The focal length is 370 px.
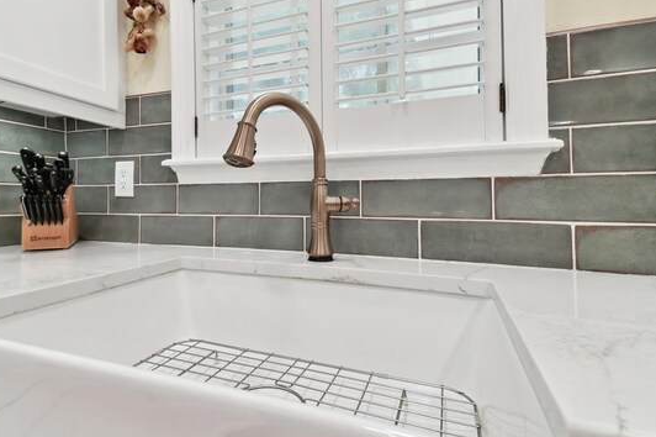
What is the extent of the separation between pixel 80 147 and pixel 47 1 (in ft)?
1.59

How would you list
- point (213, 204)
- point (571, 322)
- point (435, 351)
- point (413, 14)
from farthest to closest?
point (213, 204), point (413, 14), point (435, 351), point (571, 322)

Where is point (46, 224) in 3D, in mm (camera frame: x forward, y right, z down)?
(1088, -856, 17)

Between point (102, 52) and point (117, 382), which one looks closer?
point (117, 382)

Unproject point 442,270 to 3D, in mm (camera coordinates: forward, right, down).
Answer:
(795, 245, 113)

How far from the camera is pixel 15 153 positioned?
3.98ft

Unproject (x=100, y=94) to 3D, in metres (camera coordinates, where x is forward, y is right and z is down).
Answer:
(1.16, -0.74, -0.40)

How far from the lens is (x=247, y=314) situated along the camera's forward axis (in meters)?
0.88

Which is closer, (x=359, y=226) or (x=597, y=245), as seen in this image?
(x=597, y=245)

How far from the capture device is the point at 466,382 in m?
0.65

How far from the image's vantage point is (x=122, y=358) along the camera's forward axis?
75 cm

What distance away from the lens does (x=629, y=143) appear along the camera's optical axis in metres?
0.78

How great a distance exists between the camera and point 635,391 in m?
0.30

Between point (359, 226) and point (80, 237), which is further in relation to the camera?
point (80, 237)

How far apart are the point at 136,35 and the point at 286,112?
0.61m

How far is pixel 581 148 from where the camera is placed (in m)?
0.81

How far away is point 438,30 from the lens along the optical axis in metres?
0.89

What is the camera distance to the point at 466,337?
2.26 ft

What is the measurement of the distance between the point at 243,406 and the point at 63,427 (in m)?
0.24

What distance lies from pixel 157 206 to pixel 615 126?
1273mm

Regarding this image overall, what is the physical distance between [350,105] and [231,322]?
0.65 m

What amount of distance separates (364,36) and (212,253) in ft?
2.39

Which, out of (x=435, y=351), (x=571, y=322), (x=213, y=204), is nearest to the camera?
(x=571, y=322)
